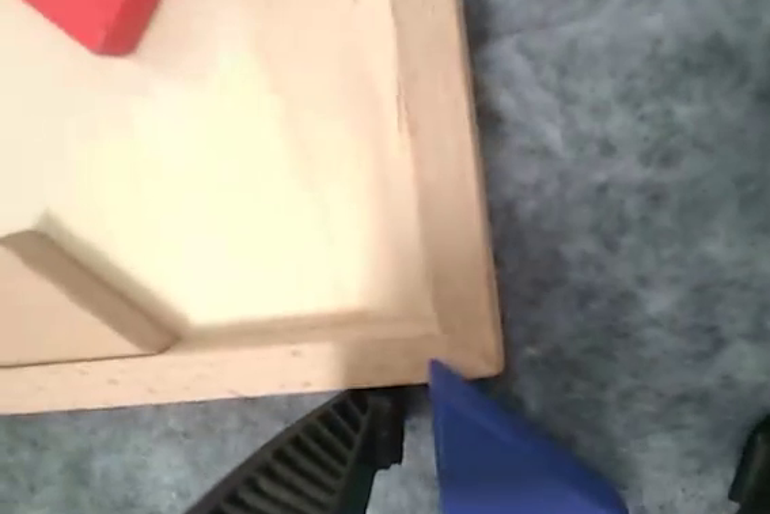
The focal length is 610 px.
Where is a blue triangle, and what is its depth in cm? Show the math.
Location: (526, 511)
Endpoints: (441, 492), (599, 476)
Span in pixels = √((599 − 441)² + (492 − 476)²) = 159 px
True span ≈ 3.2 cm
Depth = focal length × true span / span in pixels = 610 × 3.2 / 159 = 12.3 cm
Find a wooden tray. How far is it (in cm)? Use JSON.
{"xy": [242, 208], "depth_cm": 11.8}
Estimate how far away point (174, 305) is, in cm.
12.5
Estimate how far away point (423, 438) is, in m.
0.130
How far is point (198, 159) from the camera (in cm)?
11.7
